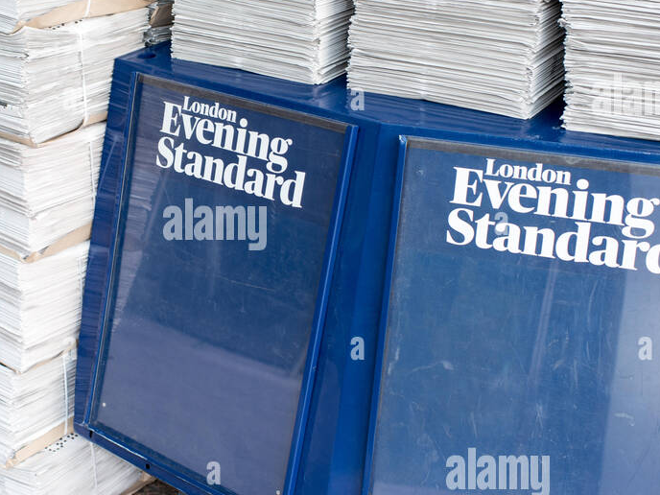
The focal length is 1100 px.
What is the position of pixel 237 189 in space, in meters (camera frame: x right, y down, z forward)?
(-0.25, -0.16, 2.94)

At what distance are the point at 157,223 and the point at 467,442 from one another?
106 centimetres

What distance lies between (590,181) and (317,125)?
0.68m

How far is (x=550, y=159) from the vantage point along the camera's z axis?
2.57m

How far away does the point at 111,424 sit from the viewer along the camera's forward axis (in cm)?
328

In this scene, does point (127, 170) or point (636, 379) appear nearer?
point (636, 379)

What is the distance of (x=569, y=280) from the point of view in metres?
2.59

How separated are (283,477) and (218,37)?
1222 millimetres

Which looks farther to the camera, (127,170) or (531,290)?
(127,170)

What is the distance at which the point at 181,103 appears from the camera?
119 inches

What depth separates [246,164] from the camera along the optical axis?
2.91 meters

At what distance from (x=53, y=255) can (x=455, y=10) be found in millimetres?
1338

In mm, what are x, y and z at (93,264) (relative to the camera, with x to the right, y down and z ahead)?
(-709, 50, 3242)

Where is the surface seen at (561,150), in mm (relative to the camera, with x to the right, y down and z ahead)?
(521, -220, 2560)

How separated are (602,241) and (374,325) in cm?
59

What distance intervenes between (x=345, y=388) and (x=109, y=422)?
2.89ft

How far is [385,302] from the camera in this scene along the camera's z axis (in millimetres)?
2738

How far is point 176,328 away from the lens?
10.2 feet

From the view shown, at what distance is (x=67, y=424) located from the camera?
11.1 feet

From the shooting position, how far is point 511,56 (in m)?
2.70
